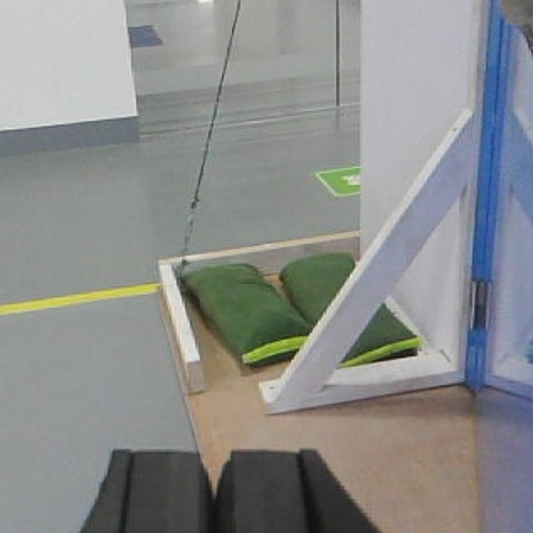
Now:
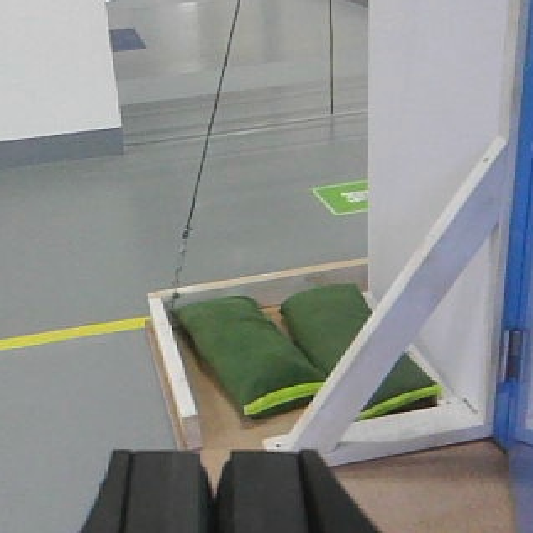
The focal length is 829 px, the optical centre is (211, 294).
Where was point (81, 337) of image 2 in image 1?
[98, 300]
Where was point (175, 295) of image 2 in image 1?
[184, 262]
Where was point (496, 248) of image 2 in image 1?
[465, 209]
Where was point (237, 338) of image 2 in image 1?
[239, 298]
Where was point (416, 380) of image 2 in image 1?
[396, 332]
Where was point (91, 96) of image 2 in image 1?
[110, 88]
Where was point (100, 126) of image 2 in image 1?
[118, 115]
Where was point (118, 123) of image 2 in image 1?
[135, 112]
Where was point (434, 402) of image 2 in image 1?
[414, 353]
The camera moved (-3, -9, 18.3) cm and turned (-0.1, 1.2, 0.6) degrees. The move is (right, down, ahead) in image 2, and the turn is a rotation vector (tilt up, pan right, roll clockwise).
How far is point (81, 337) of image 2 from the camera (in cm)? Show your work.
Match in image 1: (98, 300)
Lens distortion: small
With the camera's turn undone = (98, 300) rotated by (0.1, -1.2, -0.6) degrees = (80, 300)
Disparity in y = 300 − 337 = -37 px
Pixels from centre = 300 − 294 = 6 px
Depth = (focal length × move down − pixels from centre × move ahead) ÷ disparity = (829 × (-9) − 6 × 18.3) ÷ (-37) = (-7461 − 109.8) ÷ (-37) = -7570.8 ÷ (-37) = 204.6 cm
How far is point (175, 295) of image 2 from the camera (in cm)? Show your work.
Match in image 1: (184, 262)
Lens distortion: small
With the camera's turn undone = (184, 262) rotated by (0.1, -1.2, -0.6) degrees = (166, 261)
Disparity in y = 261 − 295 = -34 px
Pixels from centre = 261 − 294 = -33 px
Depth = (focal length × move down − pixels from centre × move ahead) ÷ disparity = (829 × (-9) − (-33) × 18.3) ÷ (-34) = (-7461 − (-603.9)) ÷ (-34) = -6857.1 ÷ (-34) = 201.7 cm
